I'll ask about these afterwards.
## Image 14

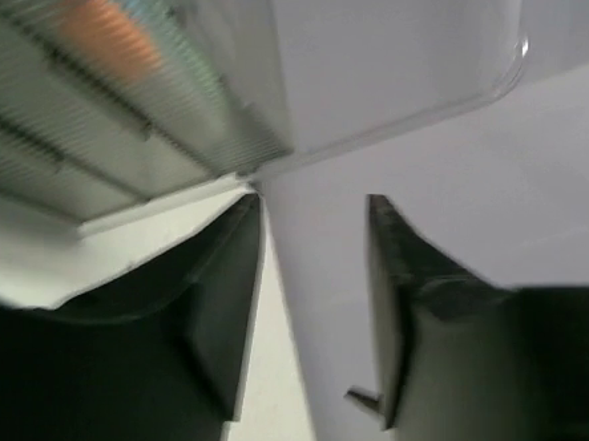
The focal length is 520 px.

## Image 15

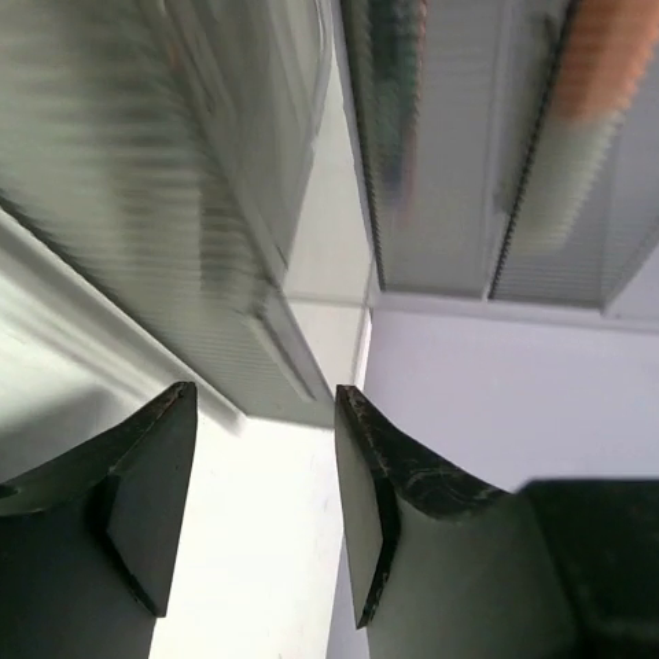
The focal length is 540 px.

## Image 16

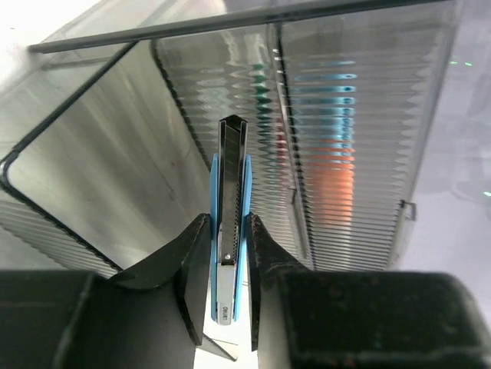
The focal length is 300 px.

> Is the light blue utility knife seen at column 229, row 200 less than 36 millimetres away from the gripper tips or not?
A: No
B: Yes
B
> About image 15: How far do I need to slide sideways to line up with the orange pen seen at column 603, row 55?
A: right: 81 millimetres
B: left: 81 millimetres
A
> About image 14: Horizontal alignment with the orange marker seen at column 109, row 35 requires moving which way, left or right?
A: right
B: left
B
